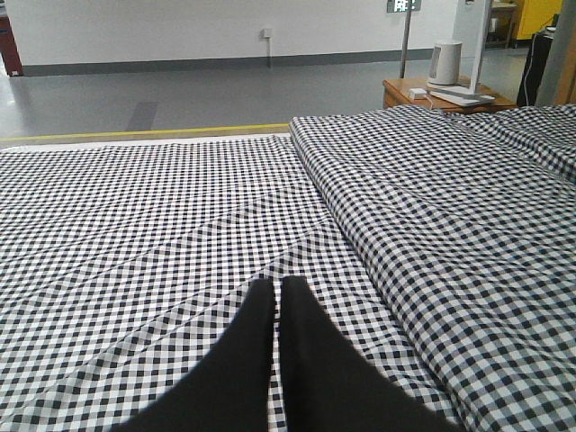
1. In the actual world, pixel 561,44 is how far from pixel 99,362 in feet? No need to be exact. Don't use digits.
six feet
2. From where this photo was taken, how far away is pixel 402,84 in feet? No need to be exact. Don't use digits.
seven feet
3. how far away is pixel 546,337 from the camera in this shot
(Unit: feet) No need to be exact. Don't use digits.
two feet
